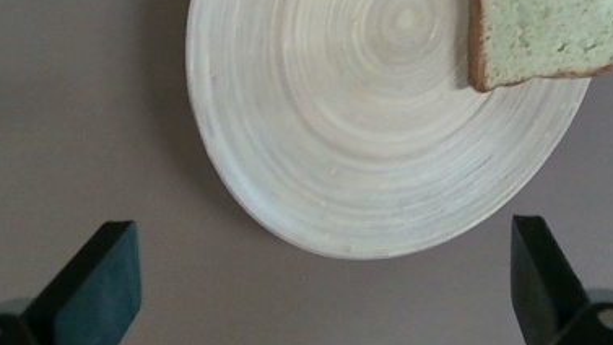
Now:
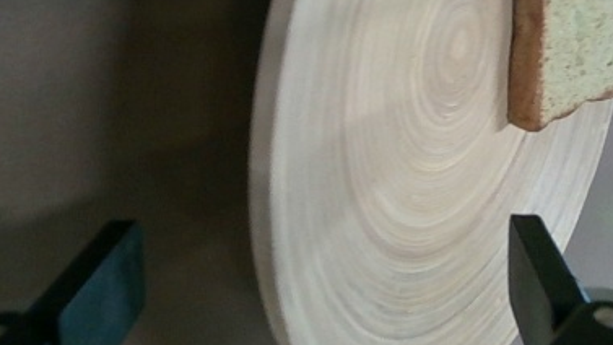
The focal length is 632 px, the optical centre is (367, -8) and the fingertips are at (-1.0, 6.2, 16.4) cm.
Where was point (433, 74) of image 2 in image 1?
[376, 35]
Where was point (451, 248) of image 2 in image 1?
[397, 160]
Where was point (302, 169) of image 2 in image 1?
[231, 66]
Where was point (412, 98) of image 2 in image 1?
[354, 49]
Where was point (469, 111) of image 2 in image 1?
[420, 68]
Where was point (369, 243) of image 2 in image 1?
[307, 133]
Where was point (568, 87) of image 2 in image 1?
[513, 62]
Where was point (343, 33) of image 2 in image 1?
out of view
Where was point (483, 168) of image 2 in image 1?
[438, 114]
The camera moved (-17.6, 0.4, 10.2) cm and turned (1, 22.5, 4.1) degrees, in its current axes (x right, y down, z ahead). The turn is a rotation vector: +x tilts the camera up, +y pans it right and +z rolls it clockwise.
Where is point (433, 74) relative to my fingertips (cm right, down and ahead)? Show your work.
Same point in image 1: (376, 35)
Lens distortion: small
With the camera's turn undone = (376, 35) rotated by (-1, -22.5, -4.1) degrees = (120, 59)
Parallax in x = 120 - 433 = -313 px
Pixels from centre = 120 - 367 = -247 px
Depth = (focal length · move right - pixels from centre · move ahead) / parallax = (632 · (-17.6) - (-247) · 10.2) / (-313) = (-11123.2 - (-2519.4)) / (-313) = -8603.8 / (-313) = 27.5 cm
Right of the camera = (x - centre x) · depth / focal length = (433 - 367) · 27.5 / 632 = 2.9 cm
Down from the camera = (y - centre y) · depth / focal length = (74 - (-8)) · 27.5 / 632 = 3.6 cm
From the fingertips = (right, down, depth) - fingertips = (2.9, 3.6, 27.5) - (-1.0, 6.2, 16.4) = (3.9, -2.6, 11.1) cm
Would closing now pinch that exact spot? no
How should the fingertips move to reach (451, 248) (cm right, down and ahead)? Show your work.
Same point in image 1: (397, 160)
Lens distortion: small
With the camera's turn undone = (397, 160) rotated by (-1, -22.5, -4.1) degrees = (153, 189)
Parallax in x = 153 - 451 = -298 px
Pixels from centre = 153 - 367 = -214 px
Depth = (focal length · move right - pixels from centre · move ahead) / parallax = (632 · (-17.6) - (-214) · 10.2) / (-298) = (-11123.2 - (-2182.8)) / (-298) = -8940.4 / (-298) = 30.0 cm
Right of the camera = (x - centre x) · depth / focal length = (451 - 367) · 30.0 / 632 = 4.0 cm
Down from the camera = (y - centre y) · depth / focal length = (248 - (-8)) · 30.0 / 632 = 12.2 cm
From the fingertips = (right, down, depth) - fingertips = (4.0, 12.2, 30.0) - (-1.0, 6.2, 16.4) = (5.0, 6.0, 13.6) cm
Would closing now pinch that exact spot? no
